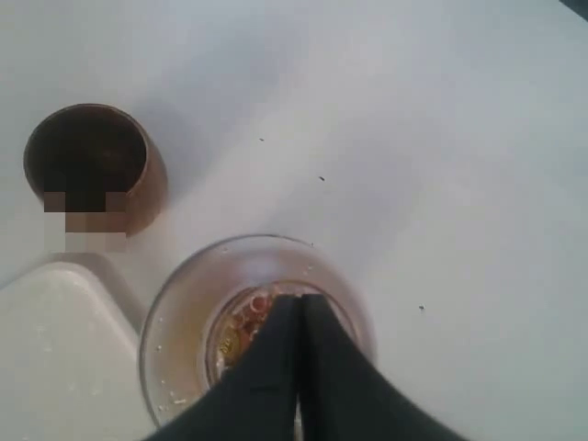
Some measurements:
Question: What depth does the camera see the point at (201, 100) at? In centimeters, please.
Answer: 34.7 centimeters

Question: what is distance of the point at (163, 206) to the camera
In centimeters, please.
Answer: 31.5 centimeters

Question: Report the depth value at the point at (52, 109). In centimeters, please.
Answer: 32.8 centimeters

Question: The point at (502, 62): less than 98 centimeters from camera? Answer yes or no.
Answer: yes

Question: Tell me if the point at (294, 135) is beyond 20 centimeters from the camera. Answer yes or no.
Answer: yes

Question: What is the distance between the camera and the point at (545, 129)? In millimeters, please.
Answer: 386 millimeters

